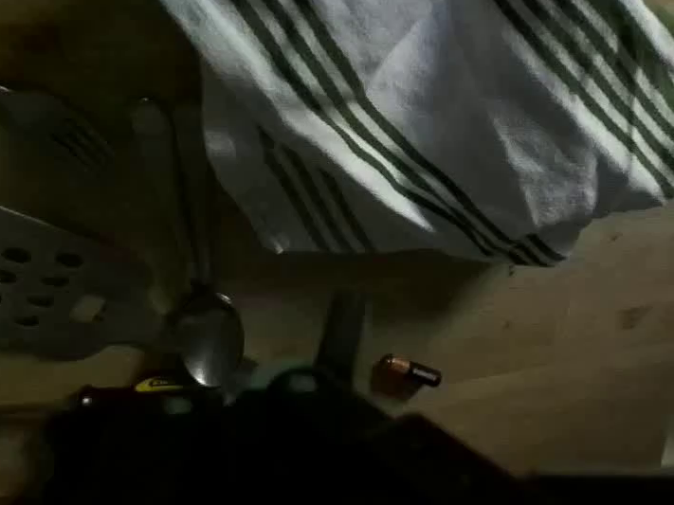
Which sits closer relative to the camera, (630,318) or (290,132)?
(290,132)

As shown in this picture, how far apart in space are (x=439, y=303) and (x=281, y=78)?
0.774 ft

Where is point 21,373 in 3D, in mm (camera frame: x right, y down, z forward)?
(-204, 79, 485)

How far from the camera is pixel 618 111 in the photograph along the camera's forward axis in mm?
371

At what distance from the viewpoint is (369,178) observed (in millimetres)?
387

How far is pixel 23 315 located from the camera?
0.454 metres

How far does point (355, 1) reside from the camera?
1.077ft

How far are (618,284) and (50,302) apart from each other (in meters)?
0.407

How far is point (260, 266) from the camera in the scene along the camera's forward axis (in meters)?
0.468

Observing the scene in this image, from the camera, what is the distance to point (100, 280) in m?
0.454

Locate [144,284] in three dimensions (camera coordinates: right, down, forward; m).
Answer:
(-0.121, 0.021, 0.463)

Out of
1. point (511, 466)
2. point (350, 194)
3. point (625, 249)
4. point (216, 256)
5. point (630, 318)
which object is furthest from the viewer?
point (511, 466)

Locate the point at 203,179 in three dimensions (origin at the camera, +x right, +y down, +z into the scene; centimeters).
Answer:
(-7.9, -4.4, 42.8)

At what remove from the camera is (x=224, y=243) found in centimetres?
45.6

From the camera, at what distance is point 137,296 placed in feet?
1.532

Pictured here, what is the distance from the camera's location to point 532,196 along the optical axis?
0.393 metres

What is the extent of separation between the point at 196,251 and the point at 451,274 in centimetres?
17.7

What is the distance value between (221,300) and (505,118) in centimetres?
22.2

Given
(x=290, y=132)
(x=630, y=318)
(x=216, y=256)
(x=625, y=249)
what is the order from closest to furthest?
(x=290, y=132), (x=216, y=256), (x=625, y=249), (x=630, y=318)

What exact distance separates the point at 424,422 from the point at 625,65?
1.064 ft

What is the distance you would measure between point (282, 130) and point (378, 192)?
0.070 m

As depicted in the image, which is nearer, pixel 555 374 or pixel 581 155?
pixel 581 155

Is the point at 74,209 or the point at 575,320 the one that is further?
the point at 575,320
